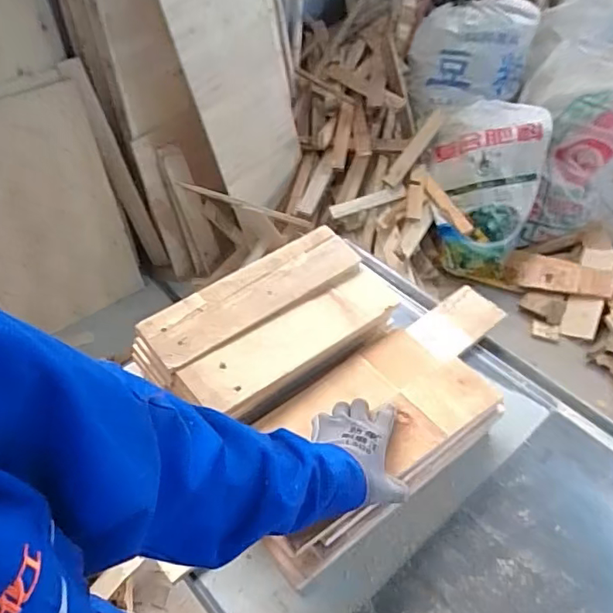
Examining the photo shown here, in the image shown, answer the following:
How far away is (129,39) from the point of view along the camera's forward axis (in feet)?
5.22

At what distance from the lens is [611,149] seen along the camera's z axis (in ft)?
7.16

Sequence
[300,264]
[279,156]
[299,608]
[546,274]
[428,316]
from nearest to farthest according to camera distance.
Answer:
[299,608] < [300,264] < [428,316] < [279,156] < [546,274]

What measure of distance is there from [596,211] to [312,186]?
1110mm

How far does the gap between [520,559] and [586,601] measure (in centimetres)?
8.1

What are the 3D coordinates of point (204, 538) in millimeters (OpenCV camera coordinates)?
(-88, 200, 443)

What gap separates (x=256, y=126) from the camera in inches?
70.81

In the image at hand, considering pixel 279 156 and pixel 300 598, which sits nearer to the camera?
pixel 300 598

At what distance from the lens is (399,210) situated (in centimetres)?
205.3

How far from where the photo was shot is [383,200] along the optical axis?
205.4cm

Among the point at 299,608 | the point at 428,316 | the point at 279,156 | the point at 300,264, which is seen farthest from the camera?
the point at 279,156

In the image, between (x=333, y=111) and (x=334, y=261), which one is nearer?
(x=334, y=261)

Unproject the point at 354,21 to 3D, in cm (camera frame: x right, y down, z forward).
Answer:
(17.9, -113.1, 224.7)

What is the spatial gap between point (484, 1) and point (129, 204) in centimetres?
148.6

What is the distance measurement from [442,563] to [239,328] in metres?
0.40

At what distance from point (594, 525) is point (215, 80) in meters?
1.51

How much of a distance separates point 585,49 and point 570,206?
0.56 metres

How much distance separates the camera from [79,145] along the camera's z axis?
66.94 inches

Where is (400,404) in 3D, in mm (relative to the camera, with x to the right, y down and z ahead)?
(121, 131, 719)

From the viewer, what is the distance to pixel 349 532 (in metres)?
0.62

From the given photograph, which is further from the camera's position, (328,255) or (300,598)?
(328,255)

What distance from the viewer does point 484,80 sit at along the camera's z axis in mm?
2141

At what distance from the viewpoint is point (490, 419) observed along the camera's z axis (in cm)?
77.1
